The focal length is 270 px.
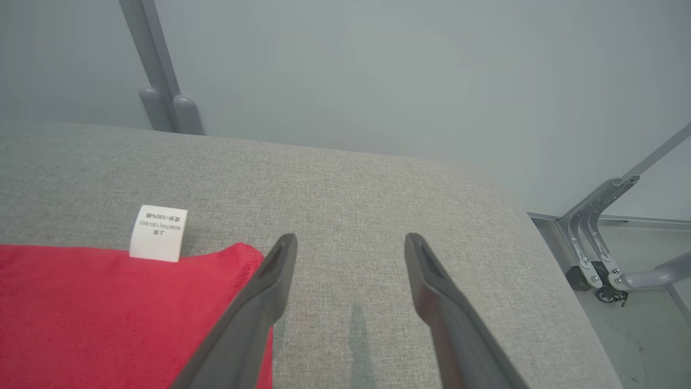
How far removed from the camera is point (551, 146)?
54.9 cm

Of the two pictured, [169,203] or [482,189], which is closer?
[169,203]

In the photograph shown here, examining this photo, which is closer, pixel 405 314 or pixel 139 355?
pixel 139 355

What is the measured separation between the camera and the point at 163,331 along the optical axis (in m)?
0.134

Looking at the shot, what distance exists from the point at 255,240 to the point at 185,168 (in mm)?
95

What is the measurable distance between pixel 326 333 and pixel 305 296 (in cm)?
2.5

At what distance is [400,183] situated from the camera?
0.250m

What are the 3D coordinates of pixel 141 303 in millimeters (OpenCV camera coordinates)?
(-108, 47, 139)

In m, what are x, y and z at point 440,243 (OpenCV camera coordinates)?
(0.077, 0.022, 0.212)

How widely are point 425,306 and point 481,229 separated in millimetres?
178

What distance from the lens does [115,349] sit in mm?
126

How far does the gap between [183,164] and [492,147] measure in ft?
1.867

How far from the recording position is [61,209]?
172 mm

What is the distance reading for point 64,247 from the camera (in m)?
0.156

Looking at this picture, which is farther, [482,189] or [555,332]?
[482,189]

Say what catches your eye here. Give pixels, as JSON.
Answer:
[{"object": "white label", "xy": [157, 233]}]

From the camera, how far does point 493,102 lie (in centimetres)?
48.1

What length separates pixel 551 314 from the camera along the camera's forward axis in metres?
0.191
